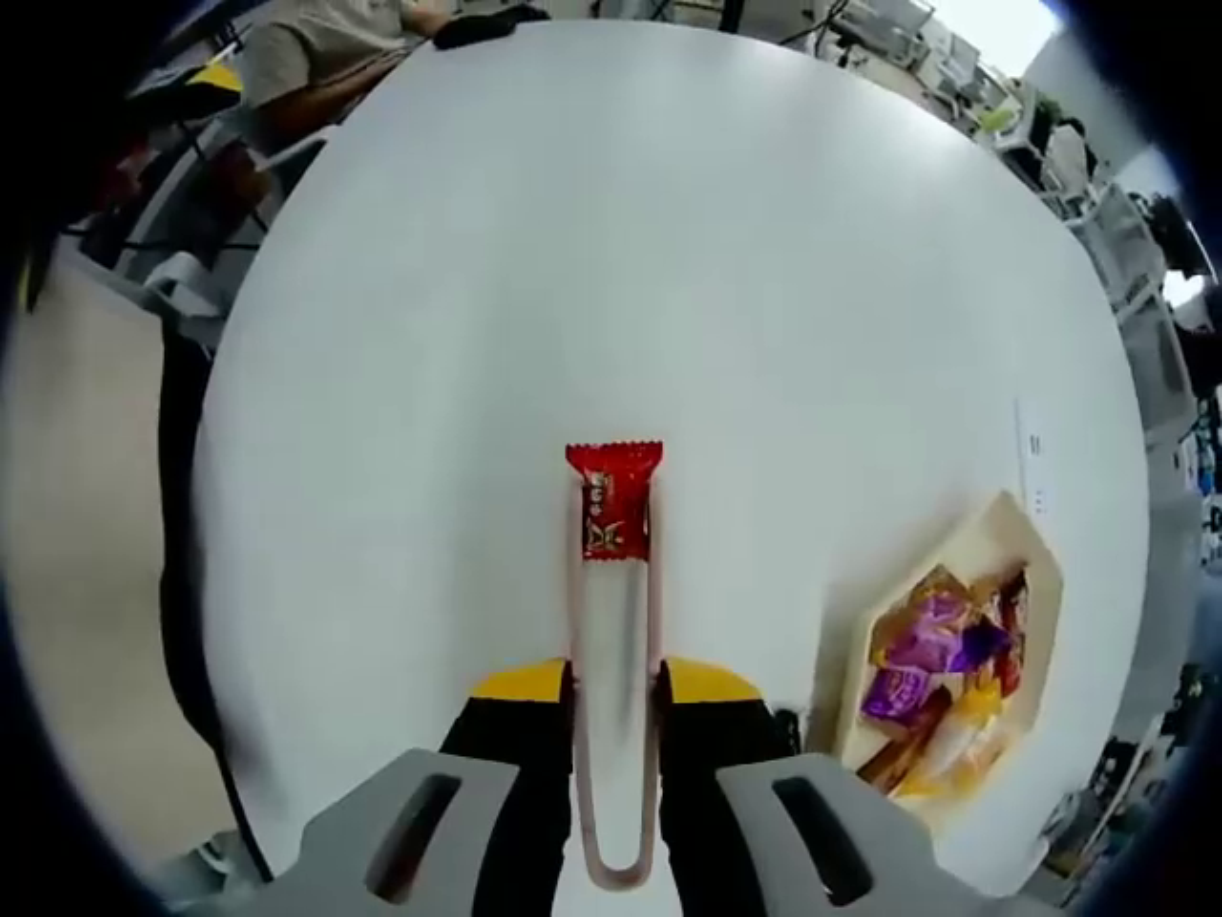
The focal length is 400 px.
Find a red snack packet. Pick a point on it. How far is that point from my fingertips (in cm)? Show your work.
Where the fingertips would meet: at (651, 635), depth ≈ 12.8 cm
Red snack packet: at (617, 469), depth ≈ 12.5 cm
Forward = object depth - fingertip depth = 12.5 - 12.8 = -0.3 cm
Right of the fingertips ≈ -1.1 cm
Down from the fingertips ≈ -5.6 cm
Distance = √(forward² + right² + down²) = √((-0.3)² + (-1.1)² + (-5.6)²) = 5.7 cm
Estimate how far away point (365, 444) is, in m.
0.162
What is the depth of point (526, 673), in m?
0.090
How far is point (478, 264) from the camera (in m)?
0.176
